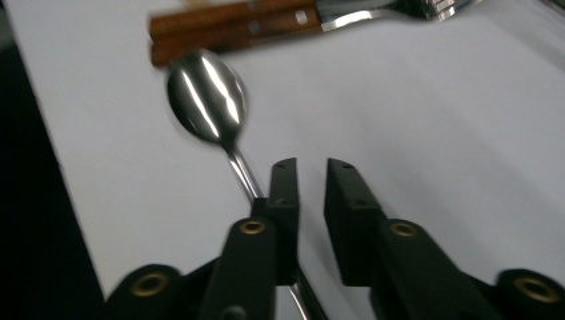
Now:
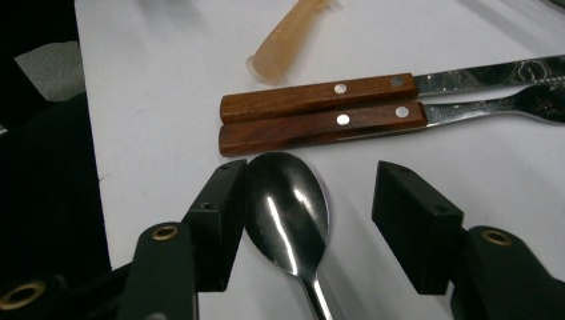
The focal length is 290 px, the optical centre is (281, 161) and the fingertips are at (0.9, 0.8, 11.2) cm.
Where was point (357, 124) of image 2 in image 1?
[267, 31]
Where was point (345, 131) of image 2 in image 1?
[257, 37]
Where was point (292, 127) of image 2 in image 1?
[213, 38]
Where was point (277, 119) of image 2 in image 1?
[200, 33]
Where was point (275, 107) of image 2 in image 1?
[198, 23]
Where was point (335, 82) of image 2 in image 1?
[248, 1]
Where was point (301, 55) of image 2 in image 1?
out of view
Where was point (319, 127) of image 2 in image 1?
[236, 37]
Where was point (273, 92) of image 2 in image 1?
[196, 12]
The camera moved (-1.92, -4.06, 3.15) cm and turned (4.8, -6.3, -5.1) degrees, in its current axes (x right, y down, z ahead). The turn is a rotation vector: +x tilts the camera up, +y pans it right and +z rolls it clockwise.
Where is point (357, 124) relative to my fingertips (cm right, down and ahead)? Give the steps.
Match in image 1: (267, 31)
Lens distortion: small
Without the rotation = (267, 31) rotated by (-4.8, 6.3, 5.1) degrees = (309, 60)
Parallax in y = 60 − 124 = -64 px
Pixels from centre = 60 − 161 = -101 px
Depth = (focal length × move down − pixels from centre × move ahead) / parallax = (290 × (-4.06) − (-101) × 3.15) / (-64) = (-1177.4 − (-318.15)) / (-64) = -859.25 / (-64) = 13.4 cm
Right of the camera = (x − centre x) × depth / focal length = (357 − 281) × 13.4 / 290 = 3.5 cm
Down from the camera = (y − centre y) × depth / focal length = (124 − 161) × 13.4 / 290 = -1.7 cm
Offset = (right, down, depth) − fingertips = (3.5, -1.7, 13.4) − (0.9, 0.8, 11.2) = (2.6, -2.5, 2.2) cm
Between the fingers? no
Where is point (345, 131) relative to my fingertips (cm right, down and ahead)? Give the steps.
Match in image 1: (257, 37)
Lens distortion: small
Without the rotation = (257, 37) rotated by (-4.8, 6.3, 5.1) degrees = (299, 65)
Parallax in y = 65 − 131 = -66 px
Pixels from centre = 65 − 161 = -96 px
Depth = (focal length × move down − pixels from centre × move ahead) / parallax = (290 × (-4.06) − (-96) × 3.15) / (-66) = (-1177.4 − (-302.4)) / (-66) = -875 / (-66) = 13.3 cm
Right of the camera = (x − centre x) × depth / focal length = (345 − 281) × 13.3 / 290 = 2.9 cm
Down from the camera = (y − centre y) × depth / focal length = (131 − 161) × 13.3 / 290 = -1.4 cm
Offset = (right, down, depth) − fingertips = (2.9, -1.4, 13.3) − (0.9, 0.8, 11.2) = (2.0, -2.2, 2.1) cm
Between the fingers? no
